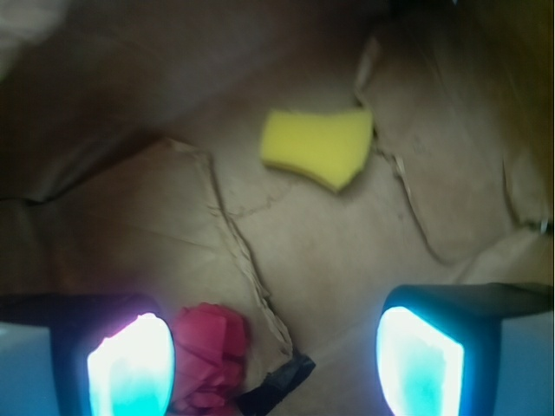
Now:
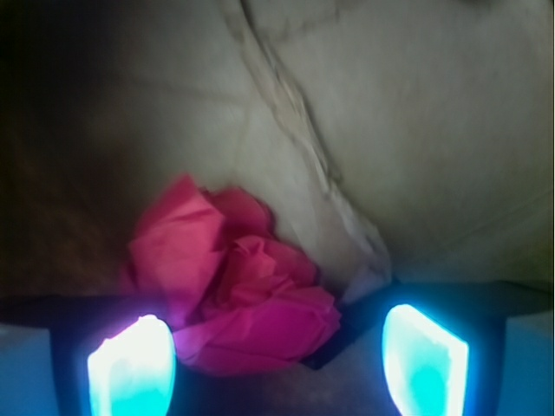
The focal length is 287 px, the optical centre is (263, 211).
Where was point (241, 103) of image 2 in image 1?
[211, 249]
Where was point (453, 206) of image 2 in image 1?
[341, 309]
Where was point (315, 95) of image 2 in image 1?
[256, 244]
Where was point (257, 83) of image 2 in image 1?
[221, 238]
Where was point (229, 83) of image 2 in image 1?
[204, 237]
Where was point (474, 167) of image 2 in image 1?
[351, 285]
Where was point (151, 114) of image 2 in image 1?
[152, 253]
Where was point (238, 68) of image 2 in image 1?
[210, 229]
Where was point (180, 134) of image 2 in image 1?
[171, 267]
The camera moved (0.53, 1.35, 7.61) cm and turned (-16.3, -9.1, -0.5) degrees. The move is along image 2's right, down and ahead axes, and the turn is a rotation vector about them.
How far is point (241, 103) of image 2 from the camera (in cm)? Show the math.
Same point in image 1: (211, 249)
Lens distortion: small
Without the rotation = (211, 249) rotated by (16.3, 9.1, 0.5) degrees = (257, 166)
Disparity in y = 166 - 103 = 63 px
Pixels from centre = 166 - 211 = -45 px
Depth = (focal length * move down - pixels from centre * move ahead) / disparity = (287 * 1.35 - (-45) * 7.61) / 63 = (387.45 - (-342.45)) / 63 = 729.9 / 63 = 11.6 cm
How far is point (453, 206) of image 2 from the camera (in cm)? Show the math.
Same point in image 1: (341, 309)
Lens distortion: too large to triangulate
Estimated depth ~ 11.1 cm
